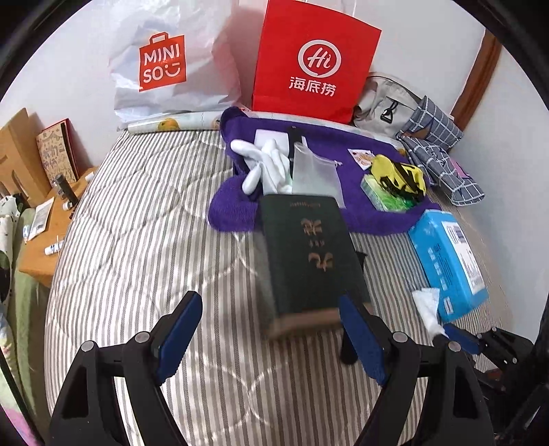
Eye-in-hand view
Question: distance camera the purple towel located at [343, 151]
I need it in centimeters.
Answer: Looking through the camera, the purple towel located at [343, 151] is about 36.4 centimeters away.

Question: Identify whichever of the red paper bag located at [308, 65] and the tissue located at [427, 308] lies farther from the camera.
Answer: For the red paper bag located at [308, 65] versus the tissue located at [427, 308], the deeper object is the red paper bag.

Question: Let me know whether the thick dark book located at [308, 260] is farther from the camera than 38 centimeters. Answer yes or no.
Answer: no

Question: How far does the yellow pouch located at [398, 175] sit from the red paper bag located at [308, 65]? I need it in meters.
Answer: The distance of the red paper bag located at [308, 65] from the yellow pouch located at [398, 175] is about 0.263 meters.

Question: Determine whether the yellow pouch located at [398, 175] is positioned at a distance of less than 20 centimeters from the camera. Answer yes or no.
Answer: no

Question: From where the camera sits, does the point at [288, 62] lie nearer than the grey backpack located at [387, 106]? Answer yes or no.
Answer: yes

